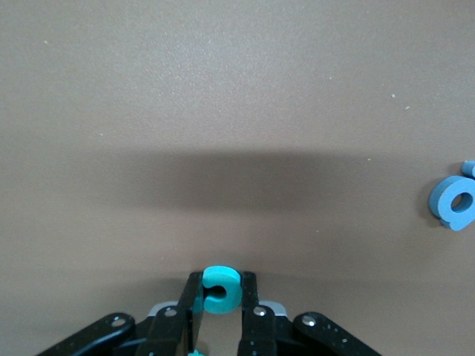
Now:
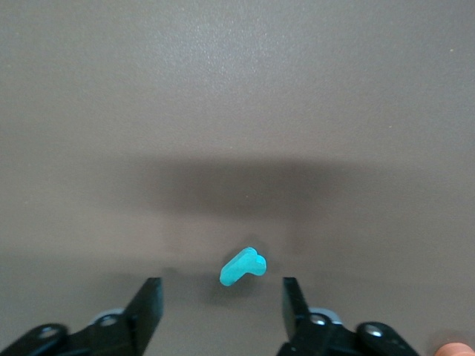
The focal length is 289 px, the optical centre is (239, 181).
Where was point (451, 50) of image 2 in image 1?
[367, 159]
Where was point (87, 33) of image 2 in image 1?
[8, 161]
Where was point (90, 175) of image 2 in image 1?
[24, 290]
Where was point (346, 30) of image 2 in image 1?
[264, 147]
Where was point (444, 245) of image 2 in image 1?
[380, 335]
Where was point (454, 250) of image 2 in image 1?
[391, 338]
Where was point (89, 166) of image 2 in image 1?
[22, 282]
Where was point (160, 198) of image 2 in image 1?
[97, 307]
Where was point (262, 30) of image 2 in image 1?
[181, 150]
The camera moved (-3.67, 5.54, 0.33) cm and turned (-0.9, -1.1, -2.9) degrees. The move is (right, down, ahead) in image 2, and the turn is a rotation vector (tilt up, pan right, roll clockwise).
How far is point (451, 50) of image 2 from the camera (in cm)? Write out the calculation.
In image 1: (367, 159)
Lens distortion: small
Corrected for the turn = (367, 159) rotated by (0.9, 1.1, 2.9) degrees = (375, 161)
Parallax in y = 161 − 50 = 111 px
Pixels from centre = 161 − 181 = -20 px
Depth = (focal length × move down − pixels from centre × move ahead) / parallax = (289 × 5.54 − (-20) × 0.33) / 111 = (1601.06 − (-6.6)) / 111 = 1607.66 / 111 = 14.5 cm
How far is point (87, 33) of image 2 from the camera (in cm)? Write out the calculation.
In image 1: (8, 161)
Lens distortion: small
Corrected for the turn = (8, 161) rotated by (0.9, 1.1, 2.9) degrees = (18, 145)
Parallax in y = 145 − 33 = 112 px
Pixels from centre = 145 − 181 = -36 px
Depth = (focal length × move down − pixels from centre × move ahead) / parallax = (289 × 5.54 − (-36) × 0.33) / 112 = (1601.06 − (-11.88)) / 112 = 1612.94 / 112 = 14.4 cm
